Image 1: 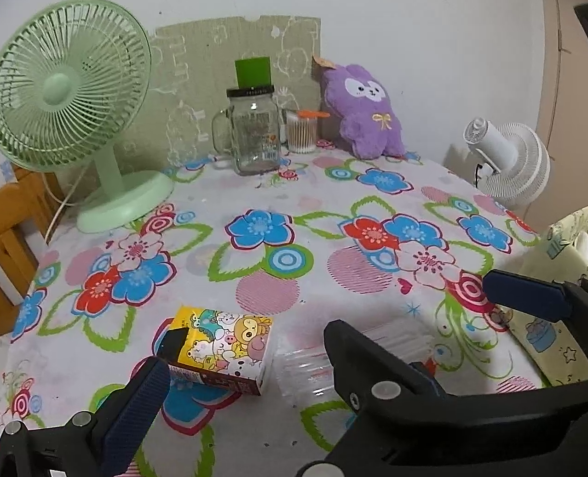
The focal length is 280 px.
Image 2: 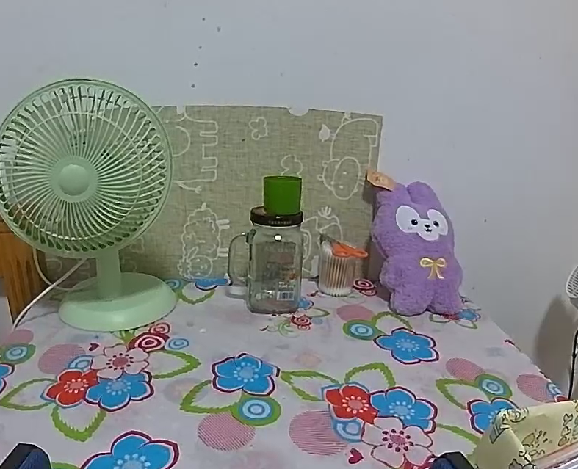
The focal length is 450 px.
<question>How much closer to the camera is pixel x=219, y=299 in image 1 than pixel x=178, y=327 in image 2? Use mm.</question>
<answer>339 mm</answer>
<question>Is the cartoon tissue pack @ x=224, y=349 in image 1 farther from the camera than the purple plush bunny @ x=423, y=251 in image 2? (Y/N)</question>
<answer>N</answer>
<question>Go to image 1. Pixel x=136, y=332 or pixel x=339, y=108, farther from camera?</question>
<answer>pixel x=339, y=108</answer>
